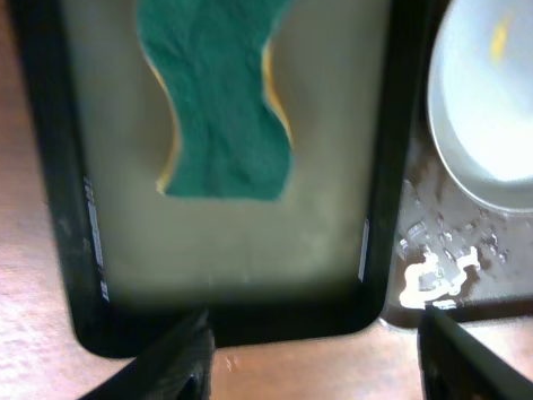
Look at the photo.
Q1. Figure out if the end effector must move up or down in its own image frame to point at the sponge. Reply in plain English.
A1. Camera frame says up.

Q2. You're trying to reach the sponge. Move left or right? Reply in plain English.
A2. left

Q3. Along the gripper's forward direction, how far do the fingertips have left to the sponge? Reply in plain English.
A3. That'd be 0.118 metres.

